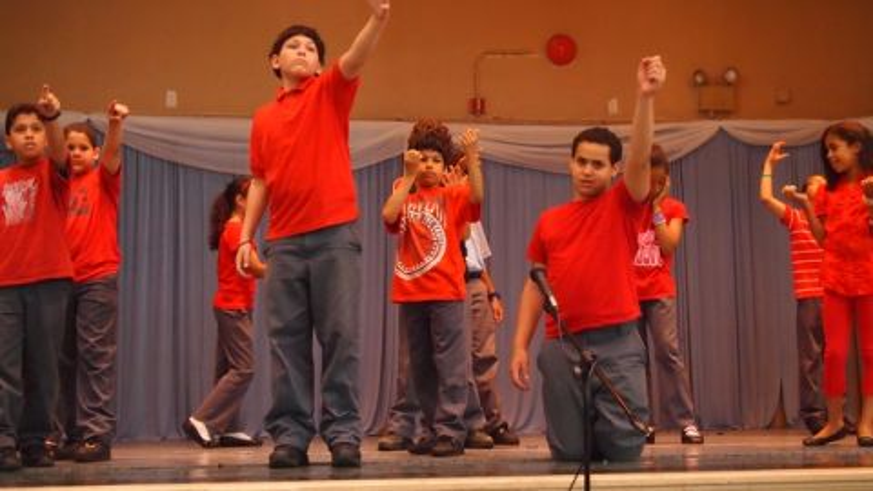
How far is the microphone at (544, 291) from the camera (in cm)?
345.3
